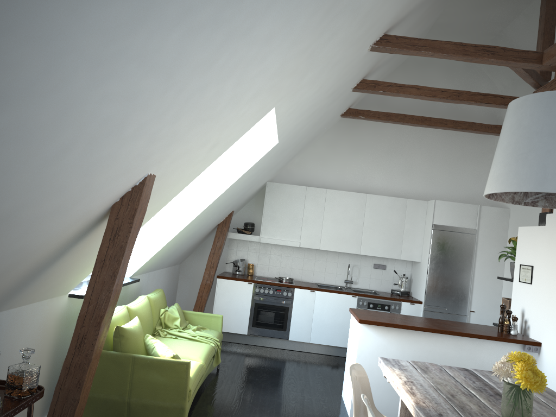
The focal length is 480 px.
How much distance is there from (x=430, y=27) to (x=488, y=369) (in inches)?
183

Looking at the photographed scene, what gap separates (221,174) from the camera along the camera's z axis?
5.18 m

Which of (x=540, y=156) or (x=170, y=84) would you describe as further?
(x=540, y=156)

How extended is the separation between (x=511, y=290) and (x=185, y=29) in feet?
20.1

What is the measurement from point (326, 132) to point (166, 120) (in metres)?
5.55

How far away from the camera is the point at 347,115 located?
7235 mm

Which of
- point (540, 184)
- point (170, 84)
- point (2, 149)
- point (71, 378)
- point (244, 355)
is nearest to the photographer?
point (2, 149)

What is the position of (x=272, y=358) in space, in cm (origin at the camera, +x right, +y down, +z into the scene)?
(-7, 195, 626)

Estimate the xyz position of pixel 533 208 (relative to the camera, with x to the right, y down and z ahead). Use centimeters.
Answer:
(327, 0, 616)

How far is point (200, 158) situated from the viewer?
11.0 ft

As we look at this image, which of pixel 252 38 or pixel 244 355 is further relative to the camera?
pixel 244 355

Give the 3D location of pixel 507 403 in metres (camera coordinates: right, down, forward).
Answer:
(1.18, 1.00, 2.46)

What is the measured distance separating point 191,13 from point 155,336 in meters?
3.86

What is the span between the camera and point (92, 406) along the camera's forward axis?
11.5 feet

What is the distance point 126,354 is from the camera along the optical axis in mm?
3512

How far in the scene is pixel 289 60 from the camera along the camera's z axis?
3.04 meters

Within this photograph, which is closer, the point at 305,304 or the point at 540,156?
the point at 540,156

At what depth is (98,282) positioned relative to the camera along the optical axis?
9.01 ft

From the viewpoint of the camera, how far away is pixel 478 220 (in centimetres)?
680

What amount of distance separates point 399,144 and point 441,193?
1016mm

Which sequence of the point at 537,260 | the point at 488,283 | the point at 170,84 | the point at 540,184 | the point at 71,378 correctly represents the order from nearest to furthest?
the point at 170,84 → the point at 540,184 → the point at 71,378 → the point at 537,260 → the point at 488,283

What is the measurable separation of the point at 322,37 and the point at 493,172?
4.64 ft

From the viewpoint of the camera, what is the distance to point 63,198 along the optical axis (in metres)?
2.19
